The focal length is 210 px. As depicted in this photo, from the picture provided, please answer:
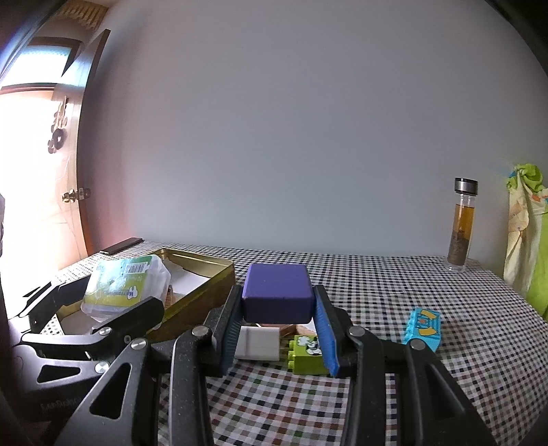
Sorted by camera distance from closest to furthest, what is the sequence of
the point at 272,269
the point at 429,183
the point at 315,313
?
the point at 315,313 < the point at 272,269 < the point at 429,183

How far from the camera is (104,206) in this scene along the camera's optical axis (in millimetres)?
711

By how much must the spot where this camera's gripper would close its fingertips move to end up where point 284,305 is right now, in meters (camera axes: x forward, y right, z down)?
(-0.024, 0.003, 0.000)

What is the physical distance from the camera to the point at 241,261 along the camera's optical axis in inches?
18.30

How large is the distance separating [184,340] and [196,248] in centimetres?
52.7

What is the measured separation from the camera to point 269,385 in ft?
0.535

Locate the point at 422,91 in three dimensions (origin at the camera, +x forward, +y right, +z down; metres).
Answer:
(0.336, 0.367, -0.362)

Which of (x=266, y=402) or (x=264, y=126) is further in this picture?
(x=264, y=126)

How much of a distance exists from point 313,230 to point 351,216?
0.097 meters

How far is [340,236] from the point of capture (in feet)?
1.618

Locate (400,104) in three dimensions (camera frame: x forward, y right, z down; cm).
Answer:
(36.9, 29.9, -31.4)

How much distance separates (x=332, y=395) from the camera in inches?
5.76

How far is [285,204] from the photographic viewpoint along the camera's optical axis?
1.673 feet

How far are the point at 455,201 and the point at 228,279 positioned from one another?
561mm

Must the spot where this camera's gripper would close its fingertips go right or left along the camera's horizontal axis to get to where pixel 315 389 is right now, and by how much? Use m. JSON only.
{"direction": "right", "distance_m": 0.035}

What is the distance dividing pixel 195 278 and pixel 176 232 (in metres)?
0.315

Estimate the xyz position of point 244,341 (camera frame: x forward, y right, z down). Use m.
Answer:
(0.193, -0.033, 0.108)

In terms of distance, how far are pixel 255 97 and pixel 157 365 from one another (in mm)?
562

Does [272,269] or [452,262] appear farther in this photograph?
[452,262]

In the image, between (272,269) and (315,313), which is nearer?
(315,313)

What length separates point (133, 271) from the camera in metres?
0.123

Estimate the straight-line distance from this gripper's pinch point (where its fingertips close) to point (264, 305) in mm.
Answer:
25

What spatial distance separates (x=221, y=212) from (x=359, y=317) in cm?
43.8

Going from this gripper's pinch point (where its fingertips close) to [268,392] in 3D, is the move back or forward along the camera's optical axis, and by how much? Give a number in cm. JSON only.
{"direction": "forward", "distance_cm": 2.5}

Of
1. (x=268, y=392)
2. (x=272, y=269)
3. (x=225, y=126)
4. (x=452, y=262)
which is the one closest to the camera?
(x=272, y=269)

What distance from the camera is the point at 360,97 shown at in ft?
1.286

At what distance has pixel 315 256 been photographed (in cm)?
49.3
